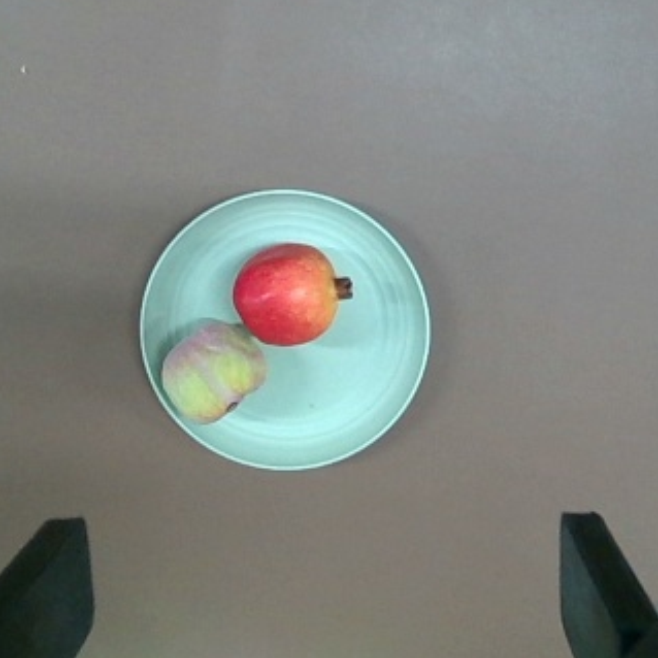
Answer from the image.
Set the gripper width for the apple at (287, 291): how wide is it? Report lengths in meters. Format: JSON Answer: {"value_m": 0.074}
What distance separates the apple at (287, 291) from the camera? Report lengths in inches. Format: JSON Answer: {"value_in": 21.7}
